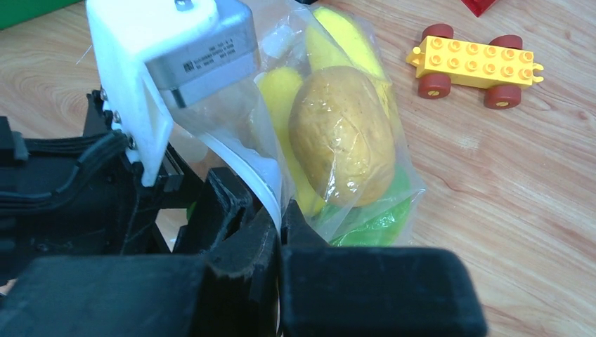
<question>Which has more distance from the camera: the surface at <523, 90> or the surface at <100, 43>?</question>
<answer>surface at <523, 90></answer>
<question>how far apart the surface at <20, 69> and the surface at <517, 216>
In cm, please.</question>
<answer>47.4</answer>
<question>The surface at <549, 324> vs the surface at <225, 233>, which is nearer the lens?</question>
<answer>surface at <225, 233></answer>
